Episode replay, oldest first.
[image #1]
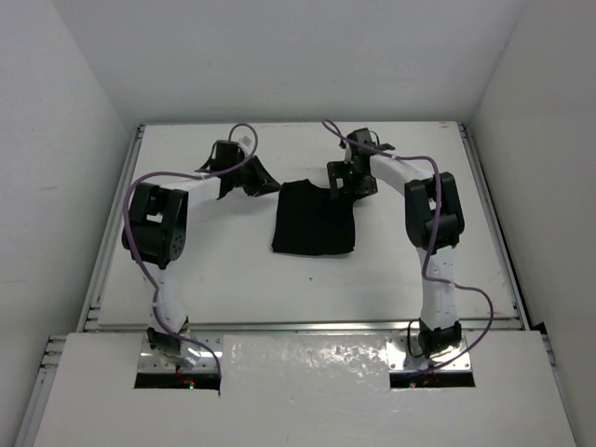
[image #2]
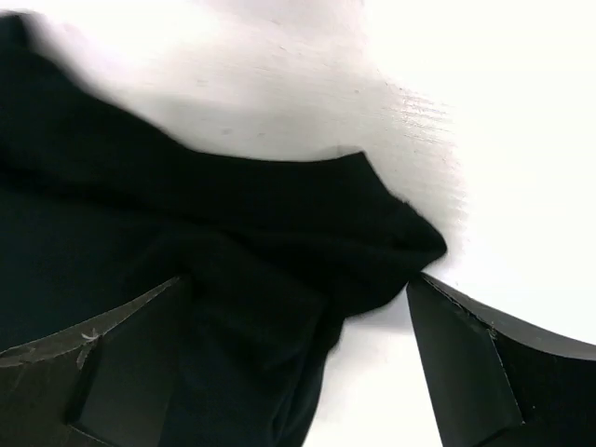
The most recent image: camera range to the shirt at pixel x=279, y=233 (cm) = 15.1
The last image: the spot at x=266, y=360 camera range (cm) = 16.3
